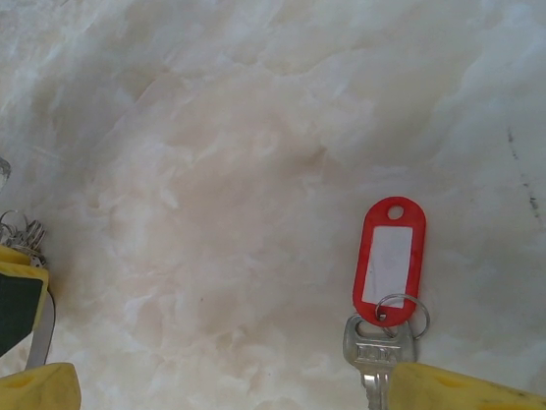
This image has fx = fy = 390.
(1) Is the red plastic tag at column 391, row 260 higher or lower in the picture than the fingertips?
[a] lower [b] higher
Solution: [b]
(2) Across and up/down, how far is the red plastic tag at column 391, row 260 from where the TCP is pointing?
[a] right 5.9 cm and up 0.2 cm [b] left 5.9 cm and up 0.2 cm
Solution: [a]
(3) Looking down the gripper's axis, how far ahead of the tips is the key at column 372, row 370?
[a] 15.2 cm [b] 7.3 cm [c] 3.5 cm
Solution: [c]
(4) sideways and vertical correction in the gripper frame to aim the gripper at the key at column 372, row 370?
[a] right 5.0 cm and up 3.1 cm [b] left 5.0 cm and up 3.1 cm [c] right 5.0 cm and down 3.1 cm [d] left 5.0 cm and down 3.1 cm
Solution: [c]
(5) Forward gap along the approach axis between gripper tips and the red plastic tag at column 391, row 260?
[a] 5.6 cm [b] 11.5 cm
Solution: [a]
